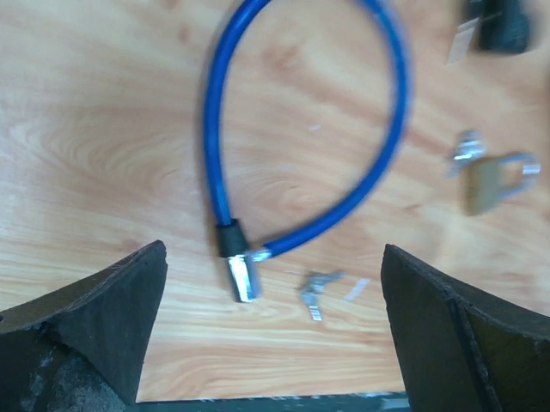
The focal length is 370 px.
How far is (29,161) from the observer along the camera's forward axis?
20.9cm

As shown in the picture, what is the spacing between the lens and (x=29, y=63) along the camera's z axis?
0.658 feet

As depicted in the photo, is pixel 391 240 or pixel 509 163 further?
pixel 509 163

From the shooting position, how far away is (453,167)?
38.4 cm

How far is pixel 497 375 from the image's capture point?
72 mm

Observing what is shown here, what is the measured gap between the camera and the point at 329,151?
0.306m

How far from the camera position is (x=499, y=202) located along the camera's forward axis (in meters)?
0.411

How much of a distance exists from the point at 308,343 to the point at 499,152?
30.2 centimetres

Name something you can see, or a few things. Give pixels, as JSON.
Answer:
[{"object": "cable lock", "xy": [212, 129]}]

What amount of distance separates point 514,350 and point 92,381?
0.093 meters

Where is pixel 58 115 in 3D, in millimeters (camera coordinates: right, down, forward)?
(-124, -52, 212)

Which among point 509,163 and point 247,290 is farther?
point 509,163

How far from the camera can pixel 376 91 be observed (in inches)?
12.48

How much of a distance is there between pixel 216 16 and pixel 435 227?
294mm

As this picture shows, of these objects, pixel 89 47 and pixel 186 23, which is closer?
pixel 89 47

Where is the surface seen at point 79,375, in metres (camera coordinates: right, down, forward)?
(-0.045, 0.039, 0.084)

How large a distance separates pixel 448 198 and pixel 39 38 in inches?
14.74

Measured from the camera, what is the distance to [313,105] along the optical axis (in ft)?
0.951
